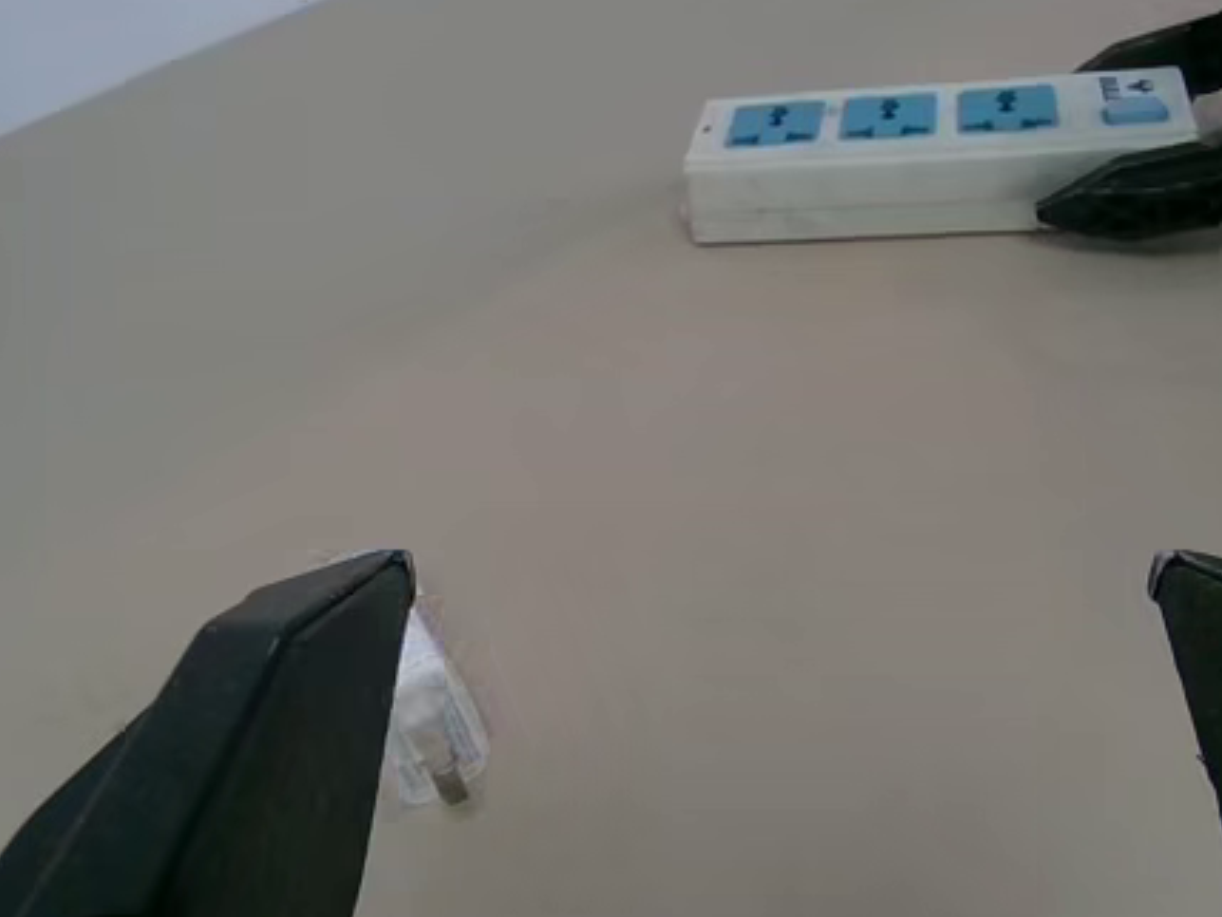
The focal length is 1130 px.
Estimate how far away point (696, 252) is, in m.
0.420
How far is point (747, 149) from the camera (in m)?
0.404
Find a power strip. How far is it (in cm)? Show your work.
Pixel: (904, 160)
Edge pixels: (687, 176), (1176, 143)
Span in the image = sqrt((1176 - 687)^2 + (176 - 143)^2) = 490 px
Physical span ≈ 16.5 cm
Distance from the camera = focal length * physical span / span in the image = 1130 * 16.5 / 490 = 38.1 cm
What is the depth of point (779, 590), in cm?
29.5
